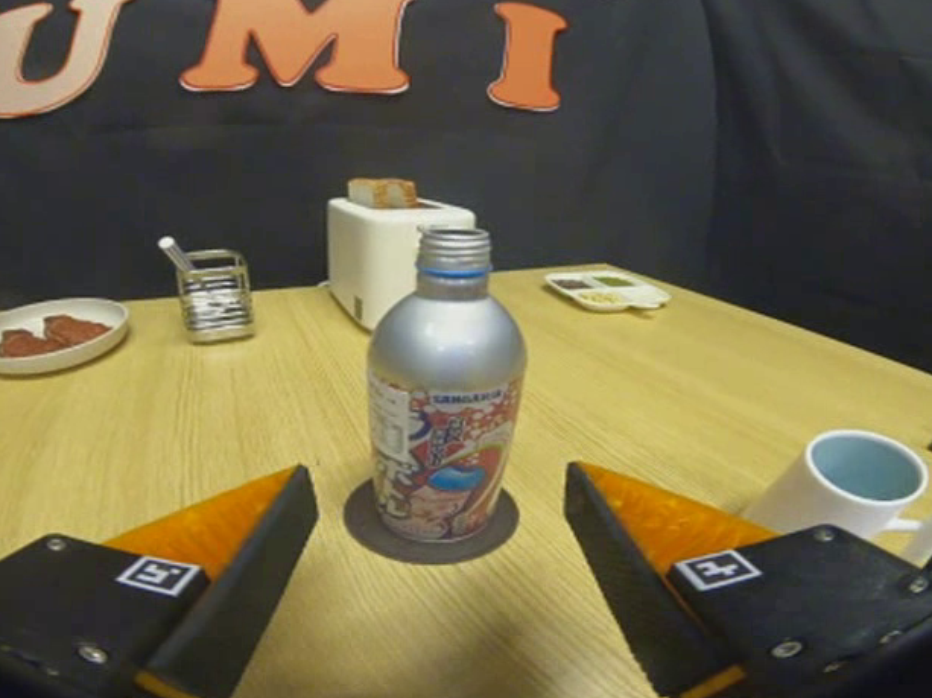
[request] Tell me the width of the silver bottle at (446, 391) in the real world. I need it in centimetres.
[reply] I'd say 5.7 centimetres.
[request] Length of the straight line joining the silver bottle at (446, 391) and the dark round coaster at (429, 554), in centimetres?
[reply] That's roughly 9.9 centimetres.
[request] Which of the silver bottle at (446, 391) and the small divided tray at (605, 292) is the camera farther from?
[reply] My answer is the small divided tray.
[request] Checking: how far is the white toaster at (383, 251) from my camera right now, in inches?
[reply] 17.2 inches from the camera.
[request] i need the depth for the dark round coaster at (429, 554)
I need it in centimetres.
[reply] Estimated at 20.0 centimetres.
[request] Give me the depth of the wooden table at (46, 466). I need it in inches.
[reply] Around 8.8 inches.
